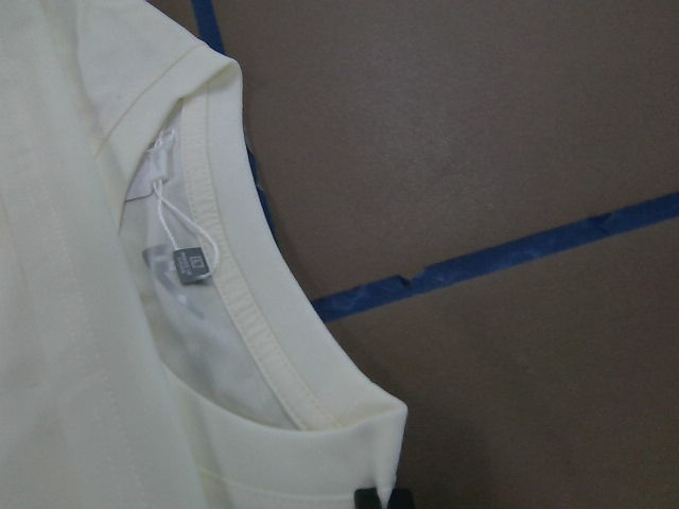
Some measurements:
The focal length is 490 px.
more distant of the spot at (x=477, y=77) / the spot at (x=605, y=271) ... spot at (x=477, y=77)
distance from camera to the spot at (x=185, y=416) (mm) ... 172
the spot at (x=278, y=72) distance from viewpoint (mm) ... 233
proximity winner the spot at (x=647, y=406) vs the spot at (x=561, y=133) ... spot at (x=647, y=406)
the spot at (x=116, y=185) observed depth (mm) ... 207
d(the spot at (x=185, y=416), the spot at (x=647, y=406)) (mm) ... 161
